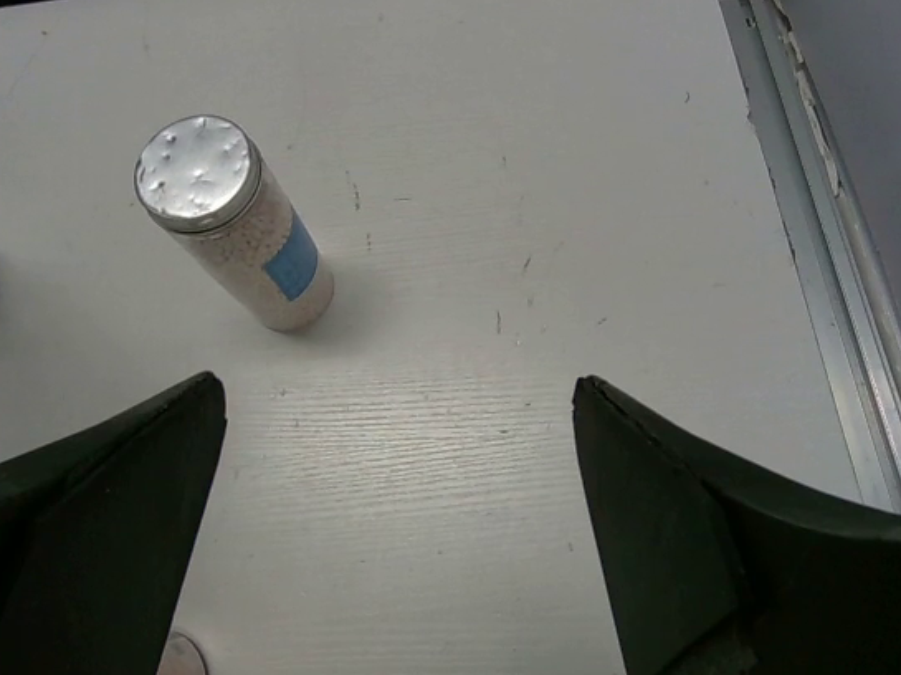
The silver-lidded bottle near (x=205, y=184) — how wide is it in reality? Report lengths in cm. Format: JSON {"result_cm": 5.3}
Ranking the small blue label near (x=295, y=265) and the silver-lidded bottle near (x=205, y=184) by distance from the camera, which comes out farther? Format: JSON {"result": "small blue label"}
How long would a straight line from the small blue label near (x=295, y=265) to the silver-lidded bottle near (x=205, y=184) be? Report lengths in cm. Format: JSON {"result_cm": 8.0}
